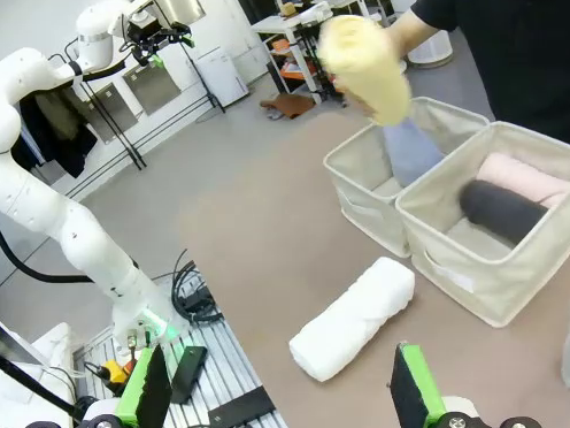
Out of point column 415, row 166 and point column 60, row 177, the one further from the camera is point column 60, row 177.
Out of point column 368, row 195 and point column 215, row 96, closest to the camera is point column 368, row 195.
The camera's distance to point column 180, row 61 comes out to 400cm.
